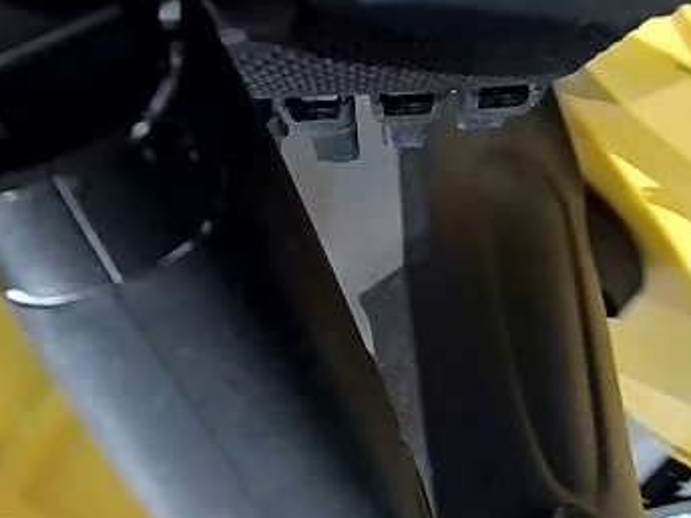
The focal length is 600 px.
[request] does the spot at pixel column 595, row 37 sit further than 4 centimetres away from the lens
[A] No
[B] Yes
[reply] [B] Yes
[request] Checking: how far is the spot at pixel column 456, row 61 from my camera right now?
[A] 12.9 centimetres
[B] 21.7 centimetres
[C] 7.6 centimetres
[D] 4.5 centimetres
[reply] [C] 7.6 centimetres
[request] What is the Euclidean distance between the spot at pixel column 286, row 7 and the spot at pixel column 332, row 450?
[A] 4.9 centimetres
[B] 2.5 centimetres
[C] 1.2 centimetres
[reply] [A] 4.9 centimetres
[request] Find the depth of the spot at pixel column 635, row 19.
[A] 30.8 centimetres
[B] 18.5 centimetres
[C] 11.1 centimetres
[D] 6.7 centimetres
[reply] [D] 6.7 centimetres
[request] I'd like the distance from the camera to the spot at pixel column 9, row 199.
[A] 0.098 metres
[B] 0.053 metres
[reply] [B] 0.053 metres
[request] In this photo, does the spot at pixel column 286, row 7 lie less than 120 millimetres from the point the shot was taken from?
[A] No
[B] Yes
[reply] [B] Yes
